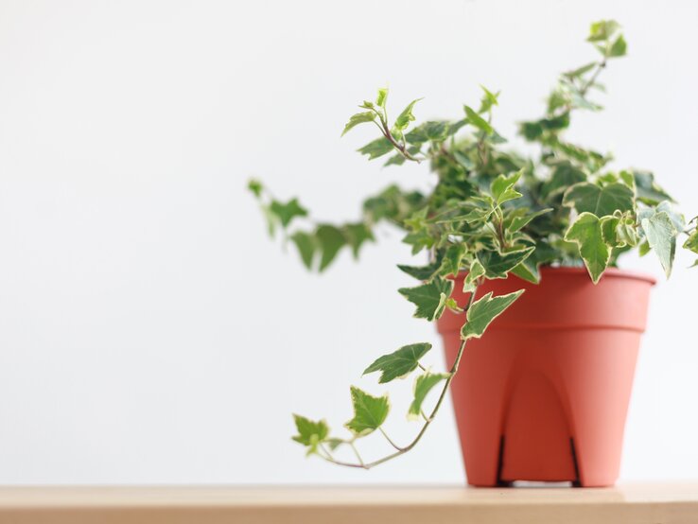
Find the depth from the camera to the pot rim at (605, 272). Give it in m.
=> 0.655 m
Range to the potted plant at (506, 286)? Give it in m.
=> 0.660 m
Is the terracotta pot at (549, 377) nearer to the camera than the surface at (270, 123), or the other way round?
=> the terracotta pot at (549, 377)
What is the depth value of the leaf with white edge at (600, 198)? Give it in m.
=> 0.641 m
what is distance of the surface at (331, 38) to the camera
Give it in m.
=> 0.880 m
